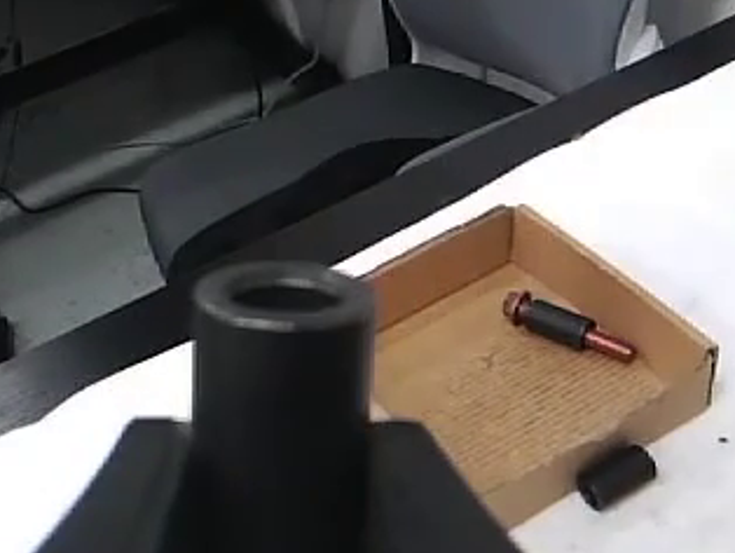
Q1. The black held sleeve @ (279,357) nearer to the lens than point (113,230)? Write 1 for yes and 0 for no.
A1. 1

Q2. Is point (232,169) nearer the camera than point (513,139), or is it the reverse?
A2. point (513,139)

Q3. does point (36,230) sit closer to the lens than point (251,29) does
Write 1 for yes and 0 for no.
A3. 1

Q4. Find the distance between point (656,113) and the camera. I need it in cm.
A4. 79.1 centimeters

